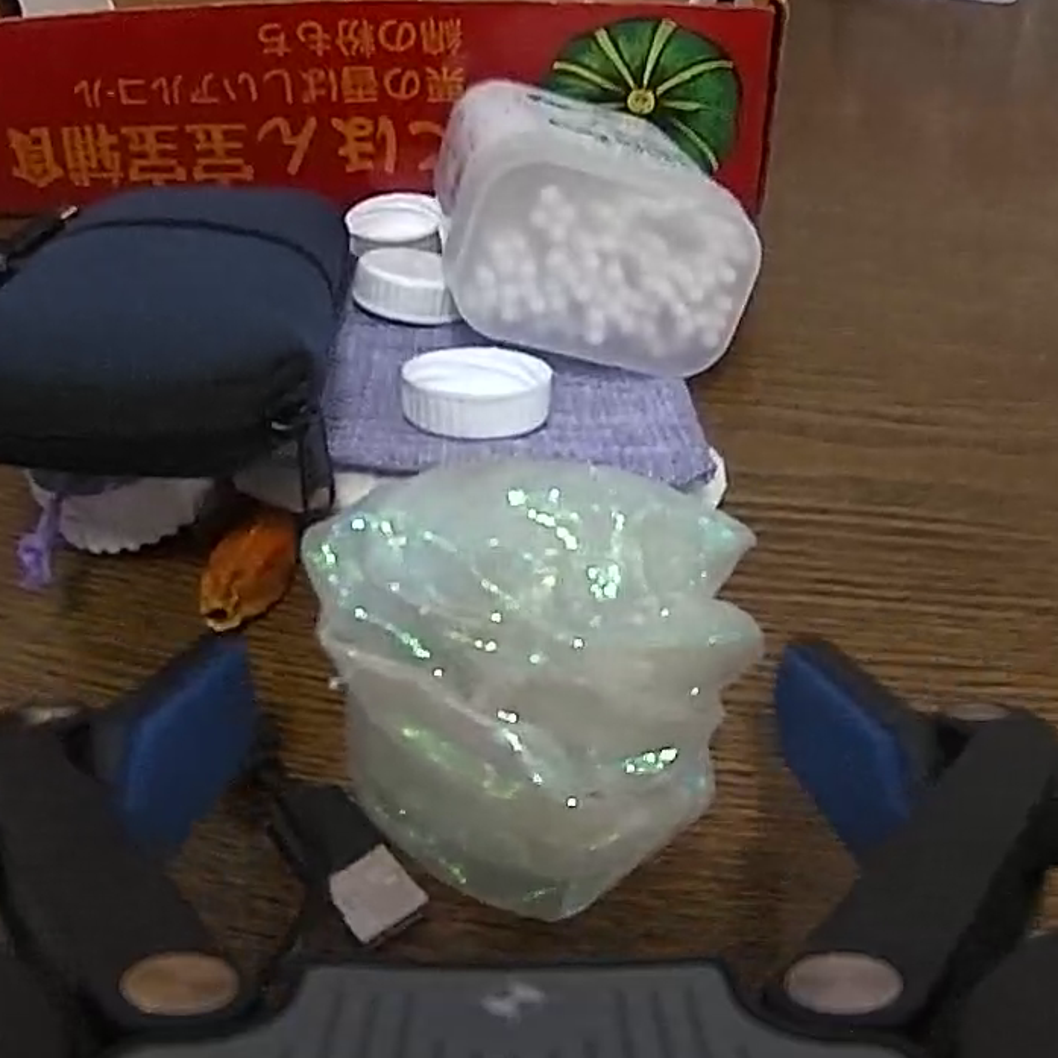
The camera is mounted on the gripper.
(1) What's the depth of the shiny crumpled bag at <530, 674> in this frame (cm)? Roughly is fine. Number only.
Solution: 13
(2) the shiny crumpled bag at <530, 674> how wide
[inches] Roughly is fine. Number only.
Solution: 2
